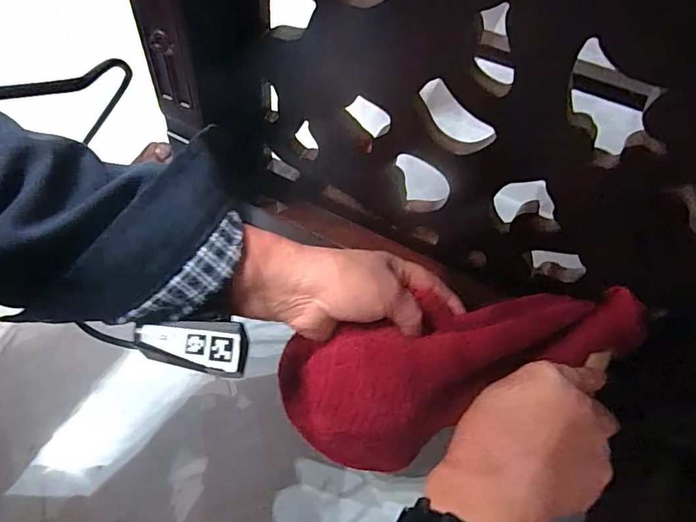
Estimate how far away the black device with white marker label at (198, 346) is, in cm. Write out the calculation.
Edges: (134, 345), (249, 345)
Actual size ≈ 7.1 cm
Size in the image = 249 - 134 = 115 px
Focal length ≈ 480 px
Depth = focal length × actual size / size in the image = 480 × 7.1 / 115 = 29.6 cm
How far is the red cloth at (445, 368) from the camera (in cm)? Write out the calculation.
Edges: (289, 421), (644, 310)
Actual size ≈ 28.5 cm
Size in the image = √((644 - 289)² + (421 - 310)²) = 372 px
Depth = focal length × actual size / size in the image = 480 × 28.5 / 372 = 36.8 cm
